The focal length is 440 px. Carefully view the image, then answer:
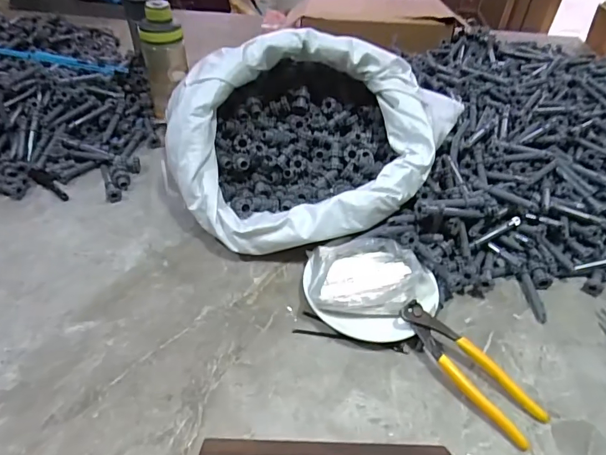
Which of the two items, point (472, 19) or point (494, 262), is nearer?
point (494, 262)

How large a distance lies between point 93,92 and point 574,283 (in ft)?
2.620

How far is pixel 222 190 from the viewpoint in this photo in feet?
1.945

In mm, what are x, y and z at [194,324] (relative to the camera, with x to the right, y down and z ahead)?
(-120, 108, 486)

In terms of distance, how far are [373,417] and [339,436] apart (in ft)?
0.135

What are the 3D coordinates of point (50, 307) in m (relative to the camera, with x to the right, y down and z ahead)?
(-0.286, 0.091, 0.496)

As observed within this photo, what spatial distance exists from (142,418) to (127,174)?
1.254 ft

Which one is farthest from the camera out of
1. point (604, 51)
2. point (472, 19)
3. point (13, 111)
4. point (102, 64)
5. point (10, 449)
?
point (472, 19)

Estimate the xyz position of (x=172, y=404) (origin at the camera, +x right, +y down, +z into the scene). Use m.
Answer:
(-0.125, 0.169, 0.418)

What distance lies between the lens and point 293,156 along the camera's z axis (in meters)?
0.637

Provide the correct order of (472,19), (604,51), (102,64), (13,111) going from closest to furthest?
(13,111)
(102,64)
(604,51)
(472,19)

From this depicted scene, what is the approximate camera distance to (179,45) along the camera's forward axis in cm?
76.1

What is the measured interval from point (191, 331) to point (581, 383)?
1.371 ft

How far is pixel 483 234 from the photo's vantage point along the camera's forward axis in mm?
582

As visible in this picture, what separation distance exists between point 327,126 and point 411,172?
18.3 cm

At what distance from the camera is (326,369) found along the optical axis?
45.3 centimetres

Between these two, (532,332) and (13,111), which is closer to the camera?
(532,332)

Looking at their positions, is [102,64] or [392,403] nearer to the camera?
[392,403]

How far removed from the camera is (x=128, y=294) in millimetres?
510

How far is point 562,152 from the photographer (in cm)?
68.8

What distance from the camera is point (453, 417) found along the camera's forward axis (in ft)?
1.389

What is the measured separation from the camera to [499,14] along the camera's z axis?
2190 millimetres

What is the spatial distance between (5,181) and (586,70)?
104.9 cm
